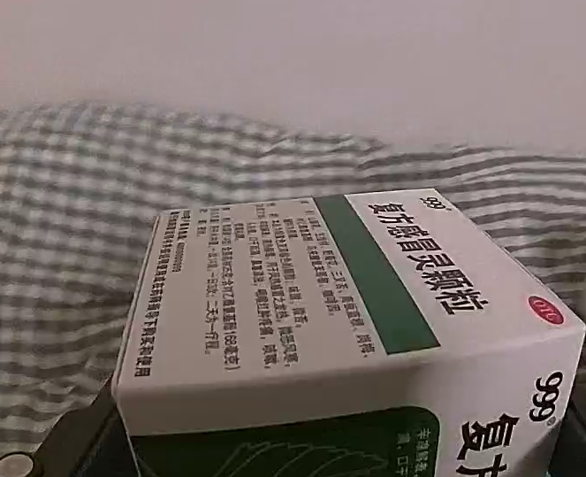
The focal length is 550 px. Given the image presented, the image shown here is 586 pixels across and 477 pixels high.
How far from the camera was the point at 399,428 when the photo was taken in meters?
0.077

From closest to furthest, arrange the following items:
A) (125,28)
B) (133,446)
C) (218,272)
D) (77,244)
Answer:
(133,446)
(218,272)
(77,244)
(125,28)

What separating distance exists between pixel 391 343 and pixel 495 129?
0.515m

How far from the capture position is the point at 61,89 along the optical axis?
490mm

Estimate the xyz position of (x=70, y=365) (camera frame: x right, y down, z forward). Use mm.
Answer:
(-164, 93, 370)

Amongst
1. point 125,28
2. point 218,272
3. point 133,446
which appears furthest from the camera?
point 125,28

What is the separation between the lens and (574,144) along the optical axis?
1.796ft

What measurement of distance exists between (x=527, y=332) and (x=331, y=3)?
0.438 metres

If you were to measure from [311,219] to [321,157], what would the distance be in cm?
38.6

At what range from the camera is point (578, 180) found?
1.589ft

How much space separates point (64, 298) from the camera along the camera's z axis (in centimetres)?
38.2

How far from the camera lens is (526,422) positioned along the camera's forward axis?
81mm

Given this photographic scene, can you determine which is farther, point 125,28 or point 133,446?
point 125,28

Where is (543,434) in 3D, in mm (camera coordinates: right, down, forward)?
(43, 35, 84)

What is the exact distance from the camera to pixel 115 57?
0.475 metres

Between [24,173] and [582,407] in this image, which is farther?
[24,173]

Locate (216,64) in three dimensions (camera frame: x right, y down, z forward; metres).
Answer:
(-0.072, -0.160, 0.484)

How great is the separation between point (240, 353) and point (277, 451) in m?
0.016

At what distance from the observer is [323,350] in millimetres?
76

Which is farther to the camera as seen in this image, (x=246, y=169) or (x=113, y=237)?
(x=246, y=169)

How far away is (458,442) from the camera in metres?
0.080

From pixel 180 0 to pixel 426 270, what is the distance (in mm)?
430

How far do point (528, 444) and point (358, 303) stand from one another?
4.0 cm
